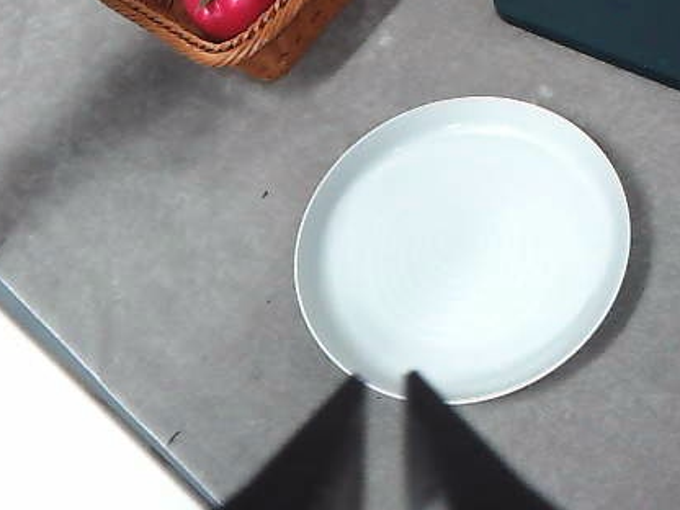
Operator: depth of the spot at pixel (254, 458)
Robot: 40.3 centimeters.
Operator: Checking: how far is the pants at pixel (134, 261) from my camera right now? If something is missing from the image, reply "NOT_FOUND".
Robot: NOT_FOUND
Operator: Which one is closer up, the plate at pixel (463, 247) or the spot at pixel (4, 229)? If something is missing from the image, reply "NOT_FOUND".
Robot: The plate at pixel (463, 247).
